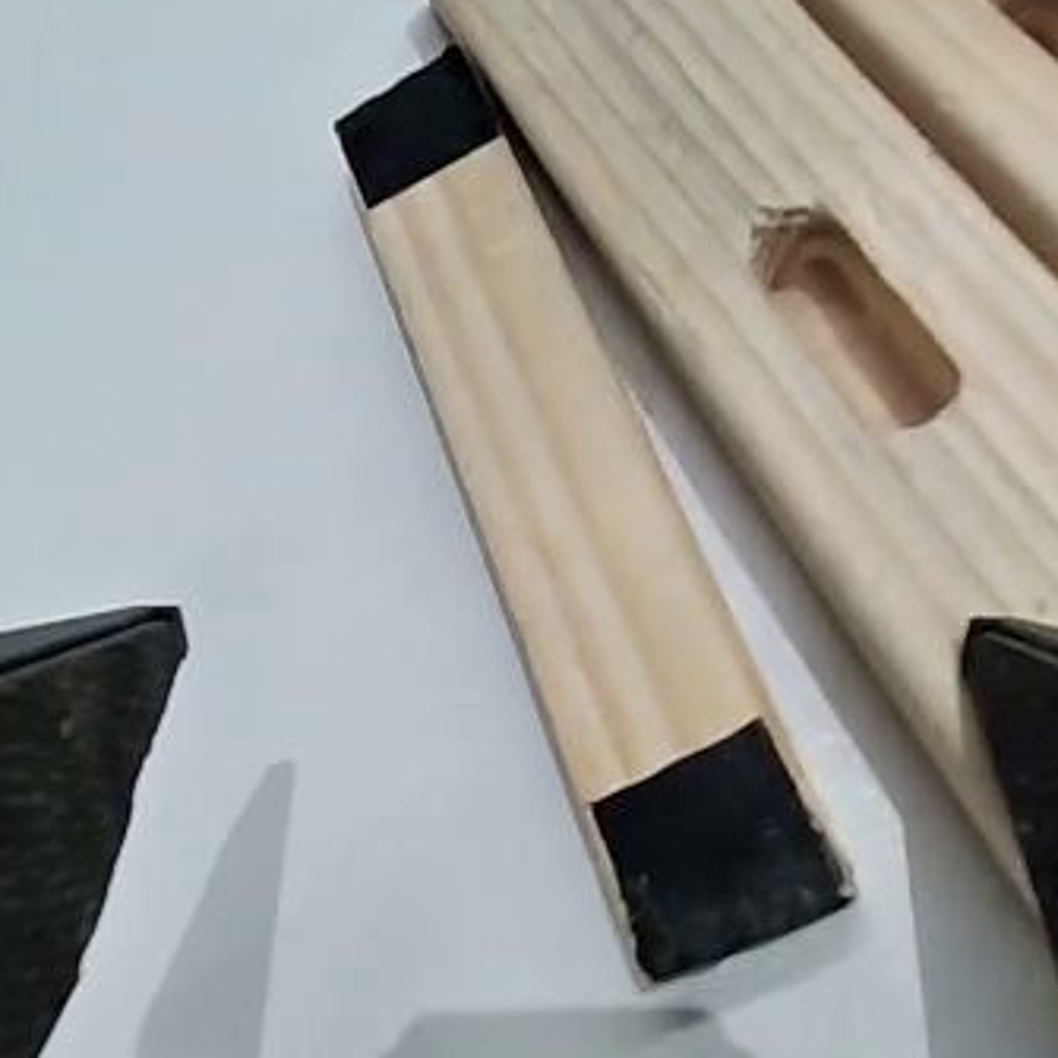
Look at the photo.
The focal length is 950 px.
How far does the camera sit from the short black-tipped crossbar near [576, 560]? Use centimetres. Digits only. 12.3
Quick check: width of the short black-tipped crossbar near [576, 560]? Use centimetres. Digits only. 2.6
